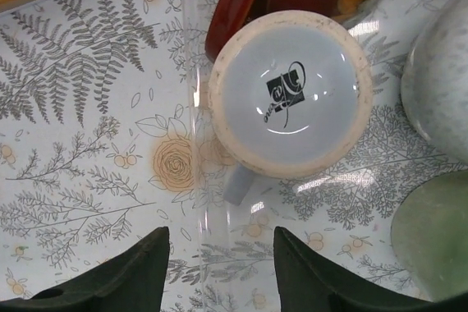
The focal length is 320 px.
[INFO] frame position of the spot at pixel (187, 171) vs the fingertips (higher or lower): Higher.
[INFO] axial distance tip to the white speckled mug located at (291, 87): 3.7 cm.
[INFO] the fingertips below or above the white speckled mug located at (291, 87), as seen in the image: Below.
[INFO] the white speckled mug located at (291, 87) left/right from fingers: Right: 2.9 cm.
